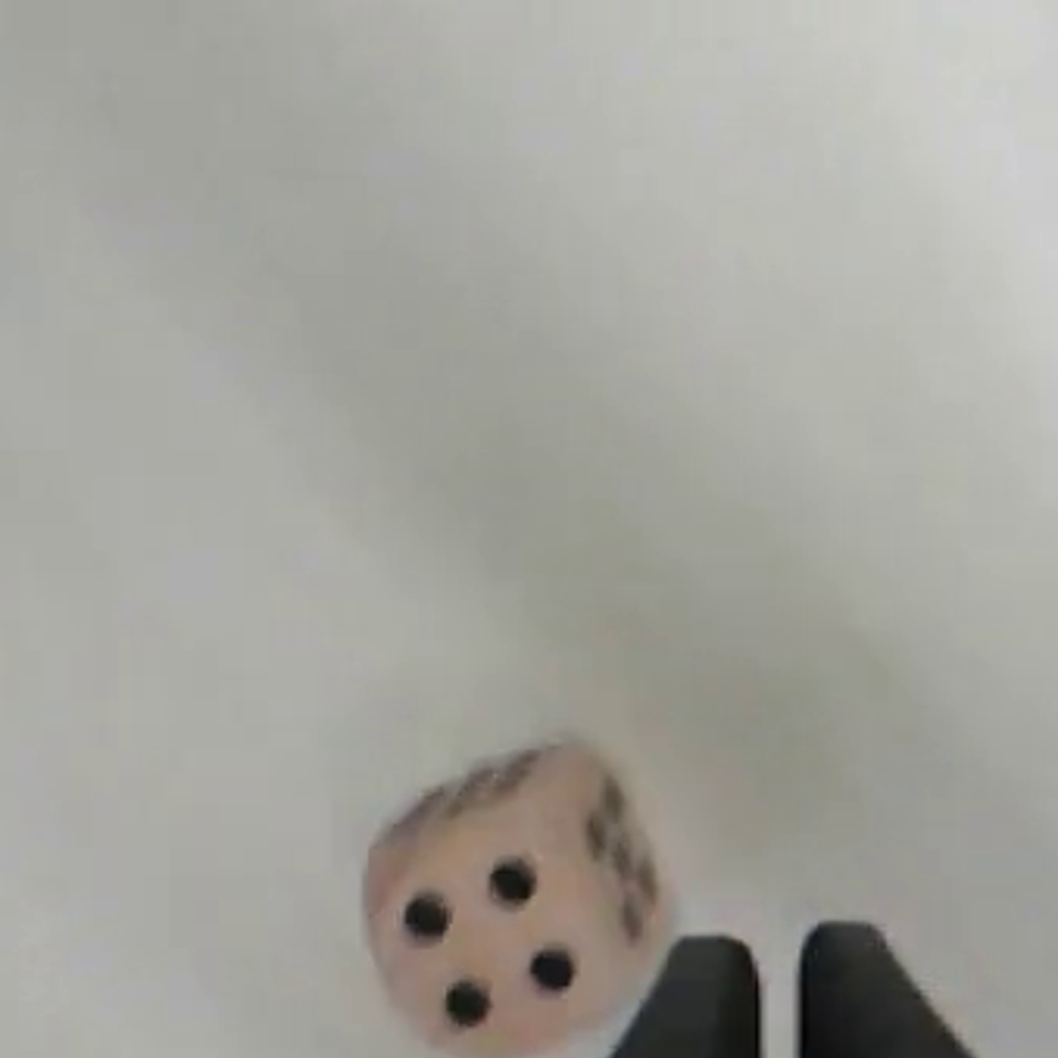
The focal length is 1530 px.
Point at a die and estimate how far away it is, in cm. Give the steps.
Location: (519, 906)
Edges: (379, 967), (649, 844)
Apparent span = √((649 − 379)² + (967 − 844)²) = 297 px
Actual span ≈ 3.8 cm
Distance from the camera = focal length × actual span / apparent span = 1530 × 3.8 / 297 = 19.6 cm
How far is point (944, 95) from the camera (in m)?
0.176
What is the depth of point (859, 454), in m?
0.189
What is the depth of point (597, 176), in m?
0.182
